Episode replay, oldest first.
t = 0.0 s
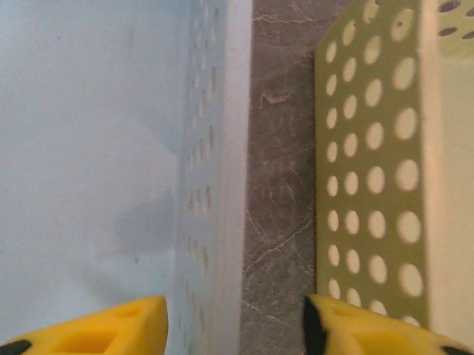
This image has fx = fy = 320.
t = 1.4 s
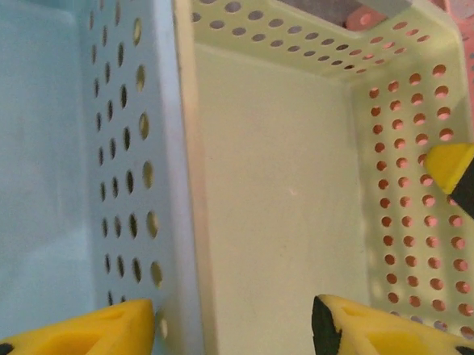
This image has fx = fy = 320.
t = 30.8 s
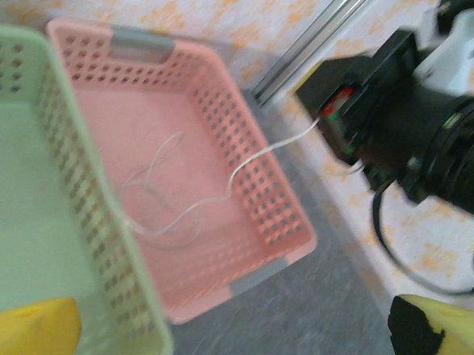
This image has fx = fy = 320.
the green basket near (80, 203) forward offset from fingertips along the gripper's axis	0.176 m
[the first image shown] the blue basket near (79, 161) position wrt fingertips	left 0.067 m, up 0.025 m, forward 0.061 m
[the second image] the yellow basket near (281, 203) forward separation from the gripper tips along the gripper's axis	0.123 m
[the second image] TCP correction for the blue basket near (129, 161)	left 0.036 m, up 0.034 m
